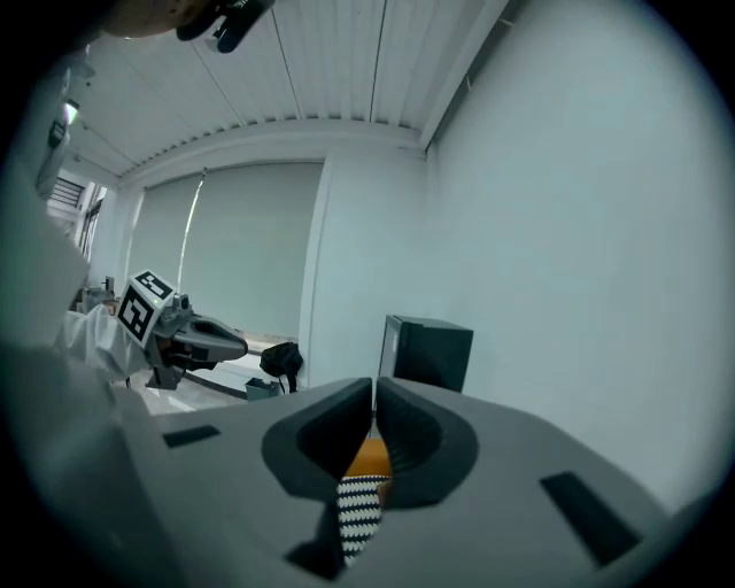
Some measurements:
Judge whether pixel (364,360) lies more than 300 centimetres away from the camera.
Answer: Nope
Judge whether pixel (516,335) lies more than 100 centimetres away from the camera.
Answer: Nope
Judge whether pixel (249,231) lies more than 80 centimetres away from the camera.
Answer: Yep
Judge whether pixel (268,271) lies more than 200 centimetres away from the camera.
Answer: Nope
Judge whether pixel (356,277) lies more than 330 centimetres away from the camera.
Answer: Nope
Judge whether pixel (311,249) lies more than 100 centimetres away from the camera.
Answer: Yep
